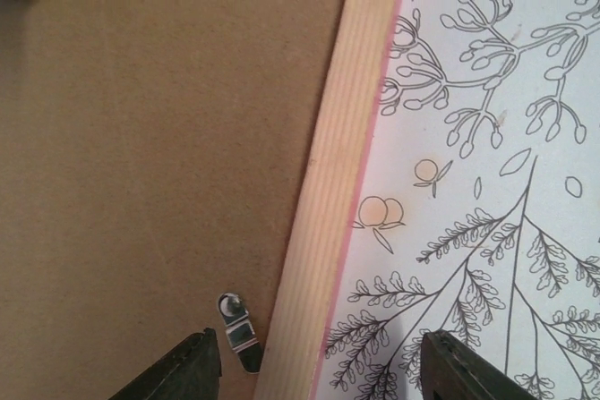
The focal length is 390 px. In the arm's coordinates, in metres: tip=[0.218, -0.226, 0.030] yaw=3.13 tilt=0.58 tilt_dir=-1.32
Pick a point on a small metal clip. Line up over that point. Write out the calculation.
Small metal clip: pixel (239, 331)
Where the gripper would land: (325, 344)
Offset right in the image ≈ -0.025 m
Offset up in the image ≈ 0.004 m
Image right, in the arm's axes = (cos(yaw), sin(yaw)) = (cos(3.13), sin(3.13)) = (-1.000, 0.012)
Image up, in the arm's axes = (-sin(yaw), cos(yaw)) = (-0.012, -1.000)
Move = offset right × image right + offset up × image up = -0.025 × (-1.000, 0.012) + 0.004 × (-0.012, -1.000) = (0.025, -0.004) m
Target = tip + move = (0.218, -0.226) + (0.025, -0.004) = (0.243, -0.230) m
Length of the move = √(0.025² + (-0.004)²) = 0.025 m
Lined up before the move (within 0.02 m)? 0.025 ≥ 0.02, so no
